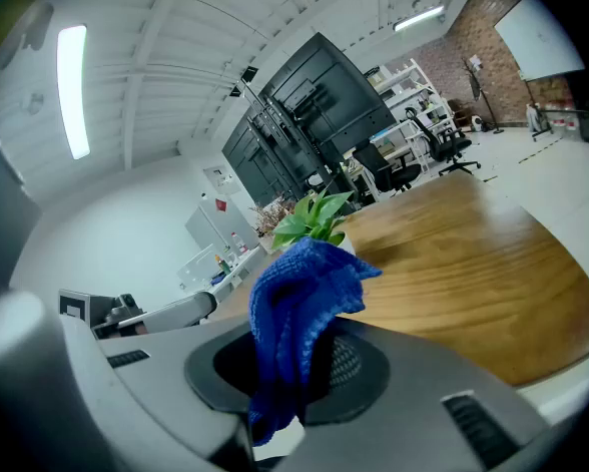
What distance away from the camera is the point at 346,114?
660mm

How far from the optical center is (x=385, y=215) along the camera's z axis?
1.489 feet

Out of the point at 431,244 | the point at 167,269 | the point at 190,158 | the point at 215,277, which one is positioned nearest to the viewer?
the point at 431,244

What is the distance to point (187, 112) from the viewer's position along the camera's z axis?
5.072 ft

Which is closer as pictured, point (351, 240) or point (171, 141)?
point (351, 240)

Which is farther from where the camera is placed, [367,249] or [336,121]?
[336,121]

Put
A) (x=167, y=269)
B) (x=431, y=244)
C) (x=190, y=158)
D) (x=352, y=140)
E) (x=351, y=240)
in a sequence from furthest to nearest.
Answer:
(x=190, y=158) → (x=167, y=269) → (x=352, y=140) → (x=351, y=240) → (x=431, y=244)

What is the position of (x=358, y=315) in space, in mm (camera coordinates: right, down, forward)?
(108, 134, 228)

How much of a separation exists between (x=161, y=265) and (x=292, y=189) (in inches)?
73.79

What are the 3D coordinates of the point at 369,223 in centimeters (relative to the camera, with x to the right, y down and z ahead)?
(25.1, -4.1, 47.8)

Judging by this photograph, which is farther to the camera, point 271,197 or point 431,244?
point 271,197

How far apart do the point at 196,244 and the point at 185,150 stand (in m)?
1.617

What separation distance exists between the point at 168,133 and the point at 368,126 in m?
2.687

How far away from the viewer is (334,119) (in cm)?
70.2

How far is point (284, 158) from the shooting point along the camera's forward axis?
94.8 centimetres

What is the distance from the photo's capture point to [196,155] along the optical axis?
6.987 ft

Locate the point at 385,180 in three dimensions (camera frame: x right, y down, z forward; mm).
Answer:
(1139, -695, 1677)

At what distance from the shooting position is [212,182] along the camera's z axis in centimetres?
221.7

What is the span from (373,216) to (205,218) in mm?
1750

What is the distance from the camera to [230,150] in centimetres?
117.8

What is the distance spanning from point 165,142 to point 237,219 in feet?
6.038

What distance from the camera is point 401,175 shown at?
158.3cm

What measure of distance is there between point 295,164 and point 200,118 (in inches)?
87.72
